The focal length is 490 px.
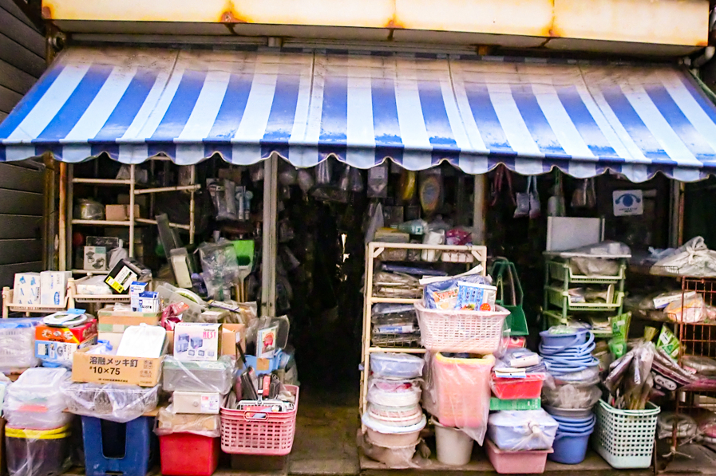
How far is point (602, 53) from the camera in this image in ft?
19.1

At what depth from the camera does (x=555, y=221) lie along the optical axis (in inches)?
222

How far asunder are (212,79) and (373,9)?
189cm

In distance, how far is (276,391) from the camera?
4.83 meters

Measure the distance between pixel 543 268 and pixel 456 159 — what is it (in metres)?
2.46

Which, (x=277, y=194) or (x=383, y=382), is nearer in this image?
(x=383, y=382)

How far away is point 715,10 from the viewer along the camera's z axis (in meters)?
5.66

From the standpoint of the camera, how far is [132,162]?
437 cm

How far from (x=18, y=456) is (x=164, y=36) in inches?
177

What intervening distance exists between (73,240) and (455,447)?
4.79m

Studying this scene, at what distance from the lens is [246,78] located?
210 inches

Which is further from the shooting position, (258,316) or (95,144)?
(258,316)

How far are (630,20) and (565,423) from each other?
4438 mm

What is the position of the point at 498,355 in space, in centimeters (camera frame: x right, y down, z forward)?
(138, 115, 474)

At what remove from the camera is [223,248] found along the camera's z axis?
572 cm

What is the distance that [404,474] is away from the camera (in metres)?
4.46

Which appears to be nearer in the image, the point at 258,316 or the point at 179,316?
the point at 179,316

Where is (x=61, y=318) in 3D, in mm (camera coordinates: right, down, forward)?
(-2829, 773, 4675)

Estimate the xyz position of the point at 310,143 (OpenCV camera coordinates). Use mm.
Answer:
(-414, -821, 4262)

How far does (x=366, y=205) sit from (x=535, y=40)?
275 centimetres

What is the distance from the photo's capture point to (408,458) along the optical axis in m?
4.49
